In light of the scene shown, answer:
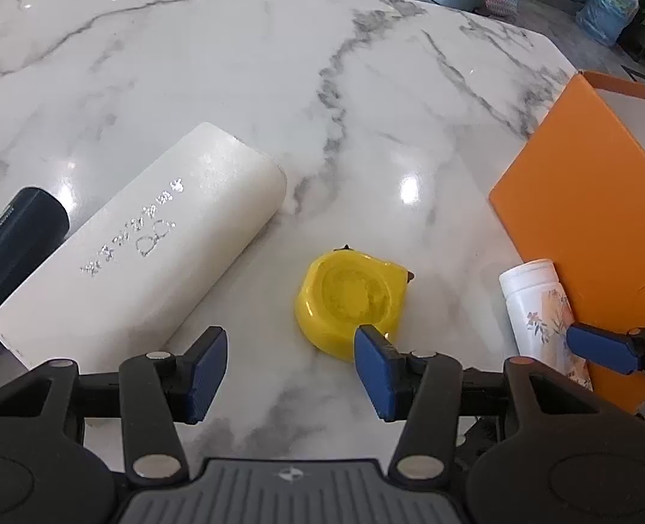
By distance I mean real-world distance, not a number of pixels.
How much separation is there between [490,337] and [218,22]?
0.324m

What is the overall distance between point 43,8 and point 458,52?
413 millimetres

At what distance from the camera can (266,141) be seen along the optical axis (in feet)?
0.906

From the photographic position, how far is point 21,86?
9.79 inches

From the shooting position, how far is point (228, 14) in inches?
13.77

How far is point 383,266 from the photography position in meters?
0.223

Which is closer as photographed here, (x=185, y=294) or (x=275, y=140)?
(x=185, y=294)

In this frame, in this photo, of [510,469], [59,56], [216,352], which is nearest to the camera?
[510,469]

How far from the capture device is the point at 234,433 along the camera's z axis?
18.3 centimetres

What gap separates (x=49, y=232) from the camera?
0.575ft

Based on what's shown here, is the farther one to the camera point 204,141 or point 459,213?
point 459,213

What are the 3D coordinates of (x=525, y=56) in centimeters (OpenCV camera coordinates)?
(25.6, -24.8, 47.4)

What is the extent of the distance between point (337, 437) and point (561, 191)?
0.188 meters

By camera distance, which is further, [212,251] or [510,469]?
[212,251]

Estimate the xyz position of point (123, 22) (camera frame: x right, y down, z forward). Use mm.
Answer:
(-165, -199, 311)

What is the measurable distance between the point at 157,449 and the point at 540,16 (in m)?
2.421

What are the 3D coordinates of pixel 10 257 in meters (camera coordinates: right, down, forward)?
(-0.133, 0.000, 0.160)

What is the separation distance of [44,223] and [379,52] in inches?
12.50

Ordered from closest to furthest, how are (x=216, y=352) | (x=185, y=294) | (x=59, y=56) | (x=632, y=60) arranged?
(x=216, y=352) < (x=185, y=294) < (x=59, y=56) < (x=632, y=60)

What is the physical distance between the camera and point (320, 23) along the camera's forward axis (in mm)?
376

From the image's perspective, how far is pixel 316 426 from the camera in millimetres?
194

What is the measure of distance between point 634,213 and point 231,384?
0.723ft

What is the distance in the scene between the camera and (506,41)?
481 mm
